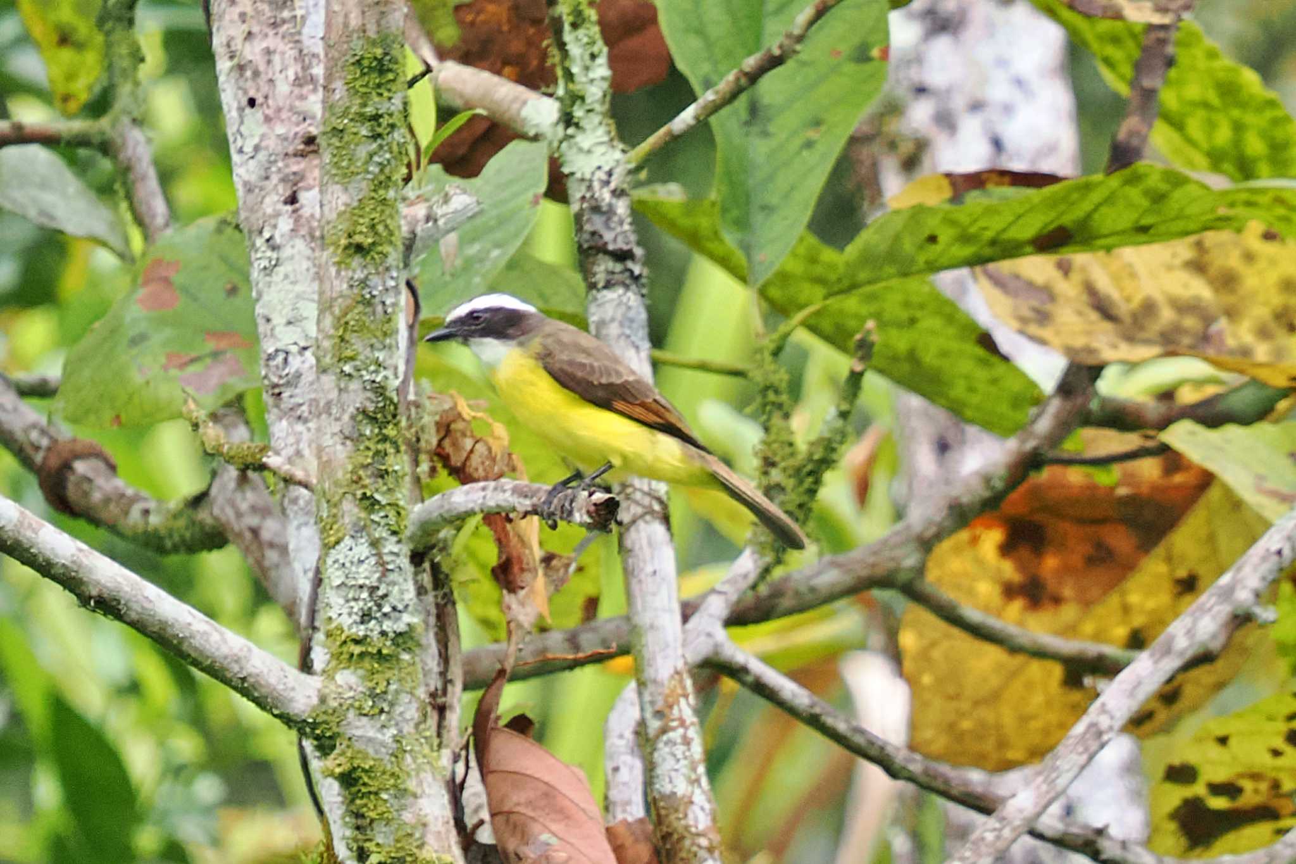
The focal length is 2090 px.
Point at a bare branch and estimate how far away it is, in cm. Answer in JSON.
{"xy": [1017, 636], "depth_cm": 80.6}
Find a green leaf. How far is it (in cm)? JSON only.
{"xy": [892, 304], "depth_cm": 78.0}
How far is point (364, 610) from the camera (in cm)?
57.9
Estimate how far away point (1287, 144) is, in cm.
81.1
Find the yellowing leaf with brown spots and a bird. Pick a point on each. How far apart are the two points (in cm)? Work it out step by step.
Yellowing leaf with brown spots: at (1071, 595), depth ≈ 85.6 cm
Bird: at (595, 406), depth ≈ 81.7 cm
Gap in the image plane ≈ 20.9 cm
Depth gap = 85.6 − 81.7 = 3.9 cm
Distance = √(gap in the image plane² + depth gap²) = √(20.9² + 3.9²) = 21.3 cm
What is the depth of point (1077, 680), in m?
0.84
